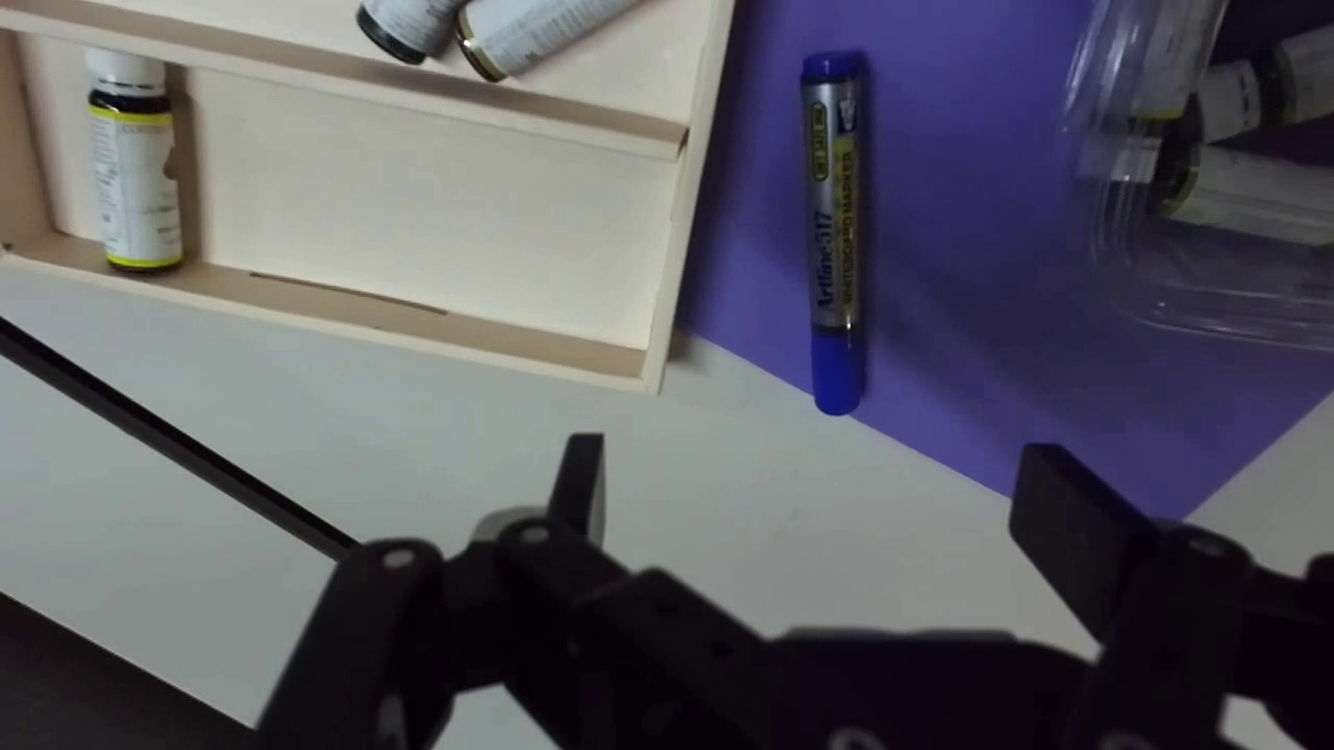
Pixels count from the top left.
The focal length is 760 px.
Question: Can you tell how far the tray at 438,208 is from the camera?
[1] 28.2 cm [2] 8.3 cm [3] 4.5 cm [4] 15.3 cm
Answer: [1] 28.2 cm

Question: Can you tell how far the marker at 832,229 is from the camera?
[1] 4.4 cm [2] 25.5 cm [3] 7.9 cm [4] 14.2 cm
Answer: [2] 25.5 cm

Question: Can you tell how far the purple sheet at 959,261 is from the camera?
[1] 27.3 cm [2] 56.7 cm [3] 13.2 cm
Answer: [1] 27.3 cm

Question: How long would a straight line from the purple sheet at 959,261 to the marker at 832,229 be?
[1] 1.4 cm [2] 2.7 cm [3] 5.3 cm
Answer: [3] 5.3 cm

